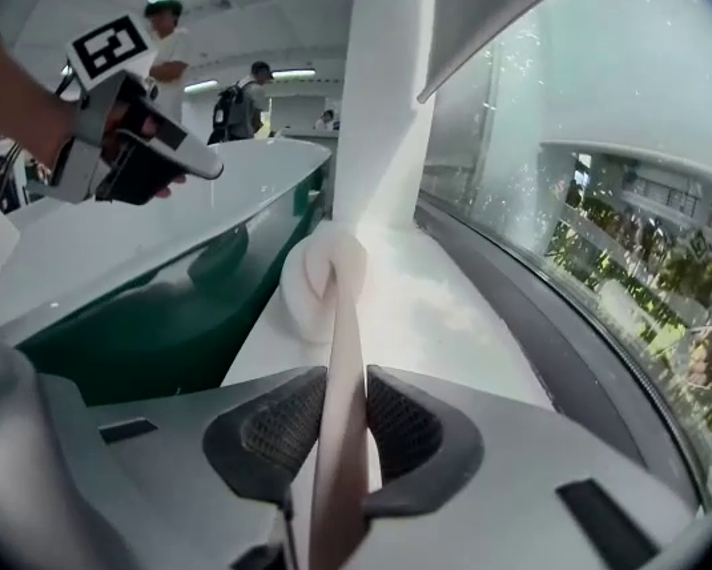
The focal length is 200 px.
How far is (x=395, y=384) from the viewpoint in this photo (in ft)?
0.28

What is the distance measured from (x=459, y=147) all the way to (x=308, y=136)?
99.8cm

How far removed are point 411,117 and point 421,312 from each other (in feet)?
1.36

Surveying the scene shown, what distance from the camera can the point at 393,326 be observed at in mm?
207

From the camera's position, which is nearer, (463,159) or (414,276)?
(414,276)

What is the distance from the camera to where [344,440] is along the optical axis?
0.09 metres

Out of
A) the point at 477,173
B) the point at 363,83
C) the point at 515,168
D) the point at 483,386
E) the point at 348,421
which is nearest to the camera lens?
the point at 348,421

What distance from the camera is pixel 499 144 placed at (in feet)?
1.55

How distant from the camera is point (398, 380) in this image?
0.294 feet

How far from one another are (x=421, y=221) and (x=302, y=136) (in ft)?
3.82

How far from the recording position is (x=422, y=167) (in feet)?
1.36

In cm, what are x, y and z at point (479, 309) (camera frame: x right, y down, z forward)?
(16.1, 3.4, 24.5)

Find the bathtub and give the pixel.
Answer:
(141, 237)

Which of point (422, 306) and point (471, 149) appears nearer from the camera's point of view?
point (422, 306)

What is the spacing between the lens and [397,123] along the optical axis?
36.0 centimetres

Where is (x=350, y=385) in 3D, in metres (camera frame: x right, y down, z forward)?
(-0.002, 0.055, 0.107)

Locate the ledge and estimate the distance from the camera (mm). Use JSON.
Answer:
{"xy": [462, 302], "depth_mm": 254}

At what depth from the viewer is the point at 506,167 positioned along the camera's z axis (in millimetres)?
468

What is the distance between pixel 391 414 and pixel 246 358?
12.8 cm
